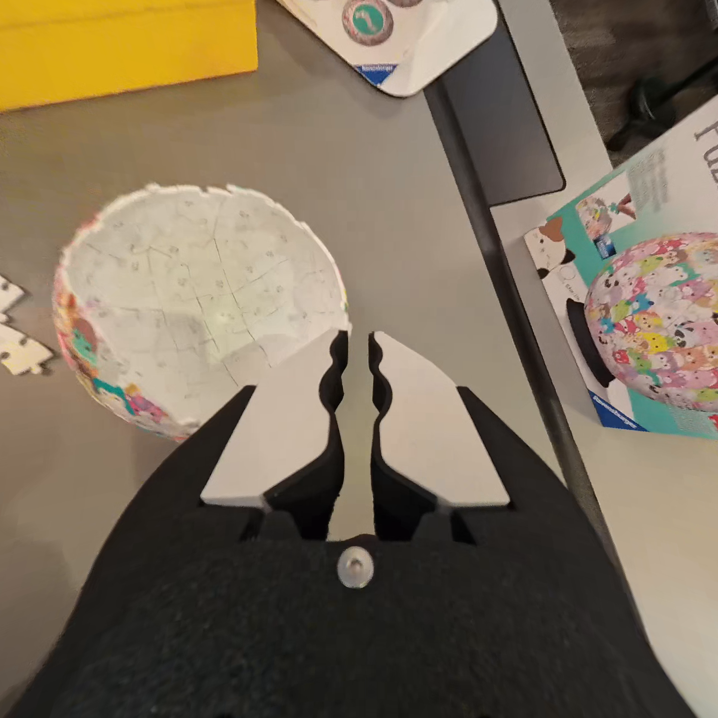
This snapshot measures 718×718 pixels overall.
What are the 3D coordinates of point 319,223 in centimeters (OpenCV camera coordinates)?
(-3.3, -11.2, 25.0)

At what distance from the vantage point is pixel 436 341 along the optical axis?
0.843 ft

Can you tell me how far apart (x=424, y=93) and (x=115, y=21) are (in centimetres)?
23.6

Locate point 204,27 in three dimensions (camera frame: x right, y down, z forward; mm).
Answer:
(-107, -228, 208)

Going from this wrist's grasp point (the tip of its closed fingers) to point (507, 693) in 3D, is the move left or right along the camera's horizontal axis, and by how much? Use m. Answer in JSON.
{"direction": "right", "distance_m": 0.019}

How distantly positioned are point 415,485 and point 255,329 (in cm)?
14.3

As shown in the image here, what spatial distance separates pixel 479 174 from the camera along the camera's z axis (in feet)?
0.93

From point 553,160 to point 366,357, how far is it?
0.911ft

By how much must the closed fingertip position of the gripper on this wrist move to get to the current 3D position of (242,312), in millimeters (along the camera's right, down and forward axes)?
(-68, -17, 34)

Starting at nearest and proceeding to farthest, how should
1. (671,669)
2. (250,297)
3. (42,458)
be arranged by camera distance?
(250,297)
(42,458)
(671,669)

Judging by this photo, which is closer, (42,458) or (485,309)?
(42,458)

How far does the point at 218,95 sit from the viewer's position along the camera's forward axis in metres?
0.24

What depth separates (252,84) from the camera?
252 millimetres

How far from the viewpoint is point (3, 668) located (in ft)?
0.59

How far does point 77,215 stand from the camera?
0.22 metres

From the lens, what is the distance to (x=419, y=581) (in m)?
0.05

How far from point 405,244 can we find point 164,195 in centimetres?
18.3

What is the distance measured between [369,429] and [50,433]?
216mm

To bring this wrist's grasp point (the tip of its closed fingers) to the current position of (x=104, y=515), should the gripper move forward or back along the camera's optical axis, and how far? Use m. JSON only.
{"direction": "forward", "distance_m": 0.056}

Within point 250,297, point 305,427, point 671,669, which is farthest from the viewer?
point 671,669

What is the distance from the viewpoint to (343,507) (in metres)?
0.23

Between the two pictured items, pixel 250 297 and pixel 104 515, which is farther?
pixel 104 515

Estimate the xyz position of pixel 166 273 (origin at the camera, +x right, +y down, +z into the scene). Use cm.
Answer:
(-9.3, -4.1, 14.6)

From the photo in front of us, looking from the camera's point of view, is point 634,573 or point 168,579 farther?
point 634,573

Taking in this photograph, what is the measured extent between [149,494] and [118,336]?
75 millimetres

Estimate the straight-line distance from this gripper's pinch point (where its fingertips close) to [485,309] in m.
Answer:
0.17

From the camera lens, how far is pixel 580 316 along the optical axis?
0.26 metres
